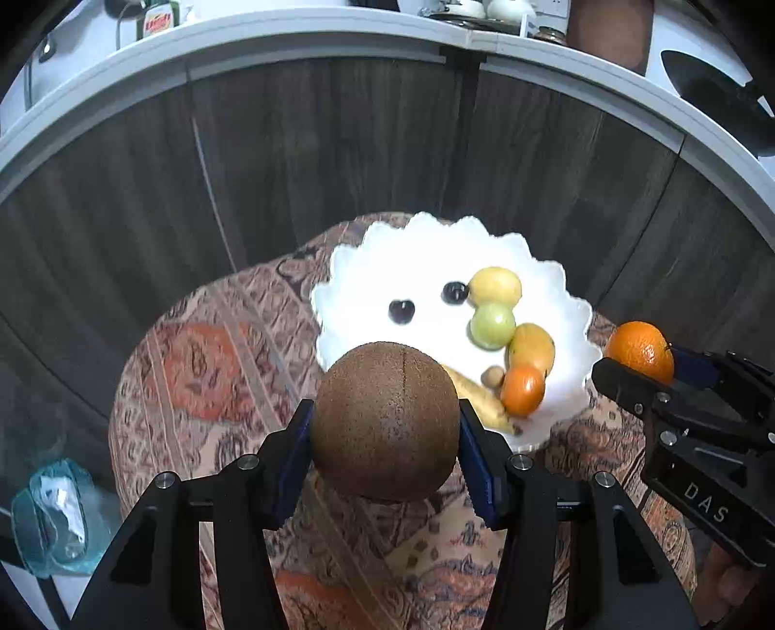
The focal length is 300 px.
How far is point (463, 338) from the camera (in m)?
0.31
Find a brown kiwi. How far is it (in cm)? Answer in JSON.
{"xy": [384, 421], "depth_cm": 8.6}
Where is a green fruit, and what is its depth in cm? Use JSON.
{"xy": [492, 326], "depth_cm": 27.9}
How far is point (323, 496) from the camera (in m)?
0.21
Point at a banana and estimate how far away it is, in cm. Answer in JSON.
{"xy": [477, 395], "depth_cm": 24.1}
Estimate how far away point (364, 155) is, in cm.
41.6
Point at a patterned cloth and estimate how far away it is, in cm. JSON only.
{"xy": [203, 358], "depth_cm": 28.0}
